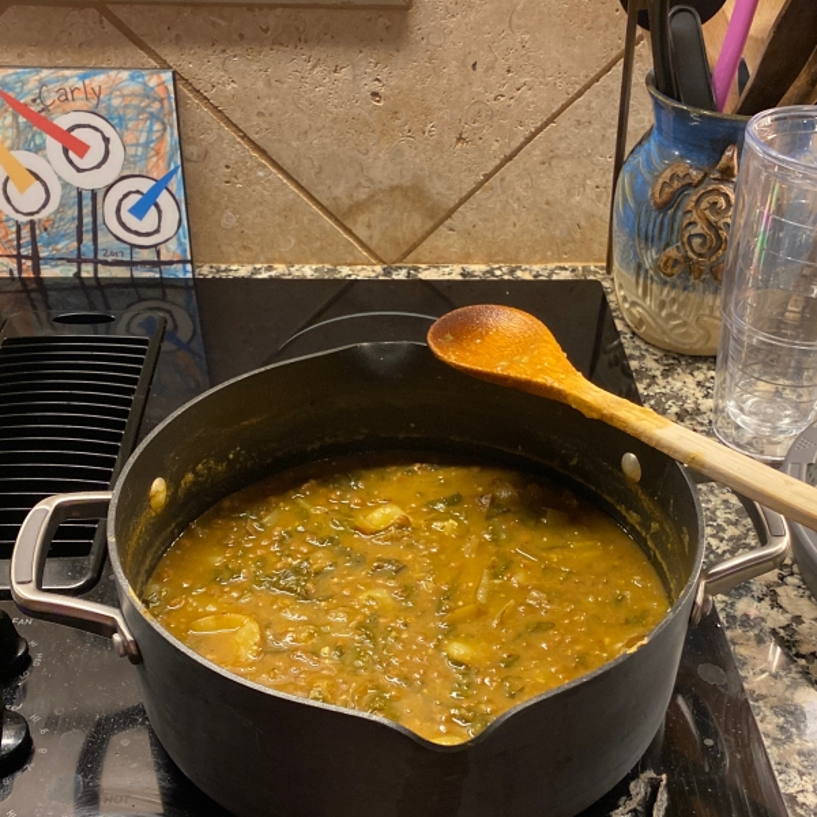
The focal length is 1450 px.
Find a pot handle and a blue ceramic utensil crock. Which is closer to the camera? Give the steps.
Pot handle: at (36, 568), depth ≈ 67.6 cm
Blue ceramic utensil crock: at (676, 225), depth ≈ 91.4 cm
Comparison: 67.6 < 91.4
Answer: pot handle
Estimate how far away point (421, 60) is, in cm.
97.7
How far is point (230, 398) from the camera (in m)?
0.806
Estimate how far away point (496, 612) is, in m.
0.770
